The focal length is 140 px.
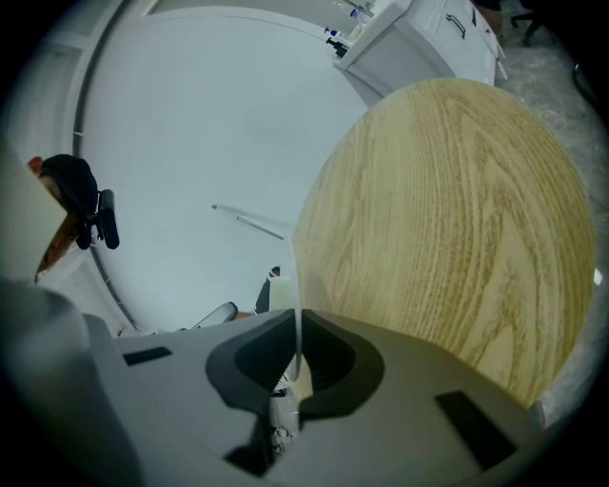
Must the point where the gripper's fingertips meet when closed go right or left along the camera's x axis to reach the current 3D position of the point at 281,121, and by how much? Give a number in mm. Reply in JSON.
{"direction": "left", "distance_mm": 107}

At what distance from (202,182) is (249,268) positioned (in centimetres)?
66.7

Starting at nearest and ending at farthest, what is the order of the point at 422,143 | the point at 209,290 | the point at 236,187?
the point at 422,143
the point at 236,187
the point at 209,290

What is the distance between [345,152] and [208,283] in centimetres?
132.7

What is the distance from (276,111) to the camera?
559 mm

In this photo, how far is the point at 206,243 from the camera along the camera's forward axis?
2.892 feet

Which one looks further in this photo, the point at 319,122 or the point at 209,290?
the point at 209,290

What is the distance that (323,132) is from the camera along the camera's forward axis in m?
0.638

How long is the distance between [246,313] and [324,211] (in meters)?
1.424

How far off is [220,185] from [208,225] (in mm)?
282

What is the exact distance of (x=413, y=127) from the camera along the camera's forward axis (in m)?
0.108

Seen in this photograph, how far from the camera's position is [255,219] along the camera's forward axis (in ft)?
2.772

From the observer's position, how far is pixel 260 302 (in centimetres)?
116.7

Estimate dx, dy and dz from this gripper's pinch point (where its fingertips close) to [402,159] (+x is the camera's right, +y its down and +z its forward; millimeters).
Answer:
(111, -140, 15)

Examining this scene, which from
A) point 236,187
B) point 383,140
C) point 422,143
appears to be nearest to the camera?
point 422,143

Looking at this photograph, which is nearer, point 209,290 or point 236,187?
point 236,187

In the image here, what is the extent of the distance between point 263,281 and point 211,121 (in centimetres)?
110.7

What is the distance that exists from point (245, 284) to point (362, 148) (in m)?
1.195

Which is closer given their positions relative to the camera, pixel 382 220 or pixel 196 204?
pixel 382 220

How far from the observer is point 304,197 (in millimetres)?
815

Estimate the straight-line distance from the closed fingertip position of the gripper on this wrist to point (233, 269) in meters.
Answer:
1.069

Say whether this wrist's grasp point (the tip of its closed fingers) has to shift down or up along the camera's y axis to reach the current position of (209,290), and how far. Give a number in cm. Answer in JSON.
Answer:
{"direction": "down", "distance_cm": 38.4}

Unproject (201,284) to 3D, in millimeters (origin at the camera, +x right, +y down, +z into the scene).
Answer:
(-897, 377, 1073)

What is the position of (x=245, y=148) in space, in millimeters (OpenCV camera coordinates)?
(-299, -478, 636)

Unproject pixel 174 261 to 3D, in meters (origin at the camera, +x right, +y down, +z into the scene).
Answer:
(-1.035, 0.155, 0.918)

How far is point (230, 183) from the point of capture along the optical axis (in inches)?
28.17

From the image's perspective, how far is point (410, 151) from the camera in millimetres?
112
